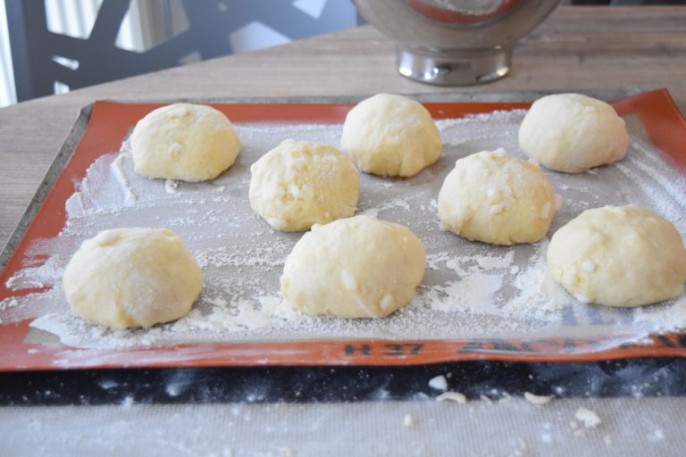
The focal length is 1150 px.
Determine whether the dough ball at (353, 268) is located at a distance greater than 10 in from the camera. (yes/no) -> yes
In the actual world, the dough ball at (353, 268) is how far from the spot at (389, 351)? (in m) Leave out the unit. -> 0.056
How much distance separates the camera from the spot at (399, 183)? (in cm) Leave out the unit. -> 76.8
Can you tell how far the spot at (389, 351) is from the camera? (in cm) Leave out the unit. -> 60.1
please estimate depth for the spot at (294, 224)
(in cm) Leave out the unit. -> 71.3
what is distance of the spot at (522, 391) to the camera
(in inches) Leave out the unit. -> 23.2
